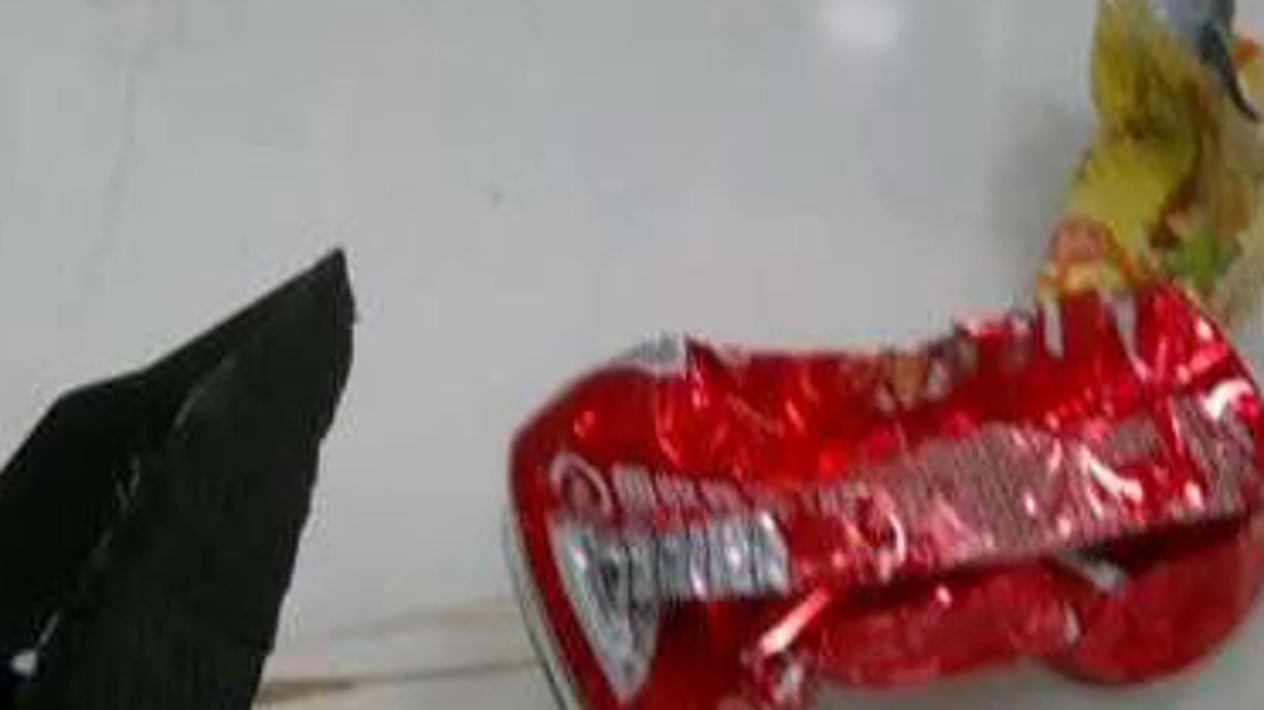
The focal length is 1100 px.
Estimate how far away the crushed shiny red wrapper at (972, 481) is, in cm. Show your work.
True size ~ 12.8 cm
Edges: (544, 664), (1241, 368)
Apparent size = sqrt((1241 - 544)**2 + (664 - 368)**2) = 757 px
Depth = focal length * true size / apparent size = 1100 * 12.8 / 757 = 18.6 cm
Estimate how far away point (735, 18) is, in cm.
38.0
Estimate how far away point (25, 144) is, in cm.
34.4
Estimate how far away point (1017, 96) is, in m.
0.34
